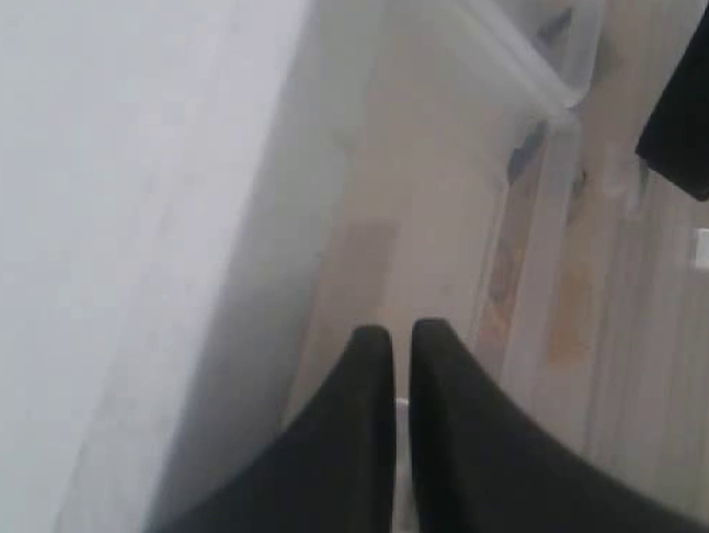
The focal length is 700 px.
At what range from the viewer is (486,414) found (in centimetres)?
7.9

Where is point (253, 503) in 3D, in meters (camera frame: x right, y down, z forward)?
(-0.009, 0.021, 0.065)

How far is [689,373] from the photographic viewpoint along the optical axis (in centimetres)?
27.7

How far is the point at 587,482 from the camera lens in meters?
0.063

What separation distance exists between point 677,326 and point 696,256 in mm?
30

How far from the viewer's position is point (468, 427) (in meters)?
0.077

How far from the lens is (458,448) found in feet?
0.237

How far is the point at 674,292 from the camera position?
0.893 ft

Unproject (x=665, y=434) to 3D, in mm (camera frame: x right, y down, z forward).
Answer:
(120, 65, 271)

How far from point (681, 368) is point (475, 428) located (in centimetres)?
23.2

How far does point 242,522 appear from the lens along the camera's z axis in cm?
6.2

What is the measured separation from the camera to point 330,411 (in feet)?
0.274

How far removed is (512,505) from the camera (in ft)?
0.199

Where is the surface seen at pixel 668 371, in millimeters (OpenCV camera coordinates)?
(122, 41, 272)
